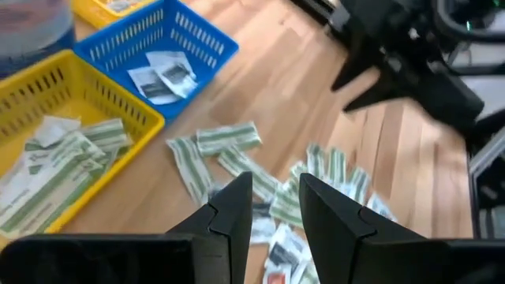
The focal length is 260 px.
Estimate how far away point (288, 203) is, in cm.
31.9
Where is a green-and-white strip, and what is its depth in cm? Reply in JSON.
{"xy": [237, 135], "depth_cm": 33.6}
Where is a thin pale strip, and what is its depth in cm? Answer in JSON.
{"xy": [314, 150], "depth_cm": 37.9}
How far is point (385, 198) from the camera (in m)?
0.396
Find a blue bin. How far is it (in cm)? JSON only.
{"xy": [163, 28], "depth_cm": 34.6}
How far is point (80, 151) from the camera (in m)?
0.227
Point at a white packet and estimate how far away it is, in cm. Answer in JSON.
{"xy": [153, 89], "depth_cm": 30.7}
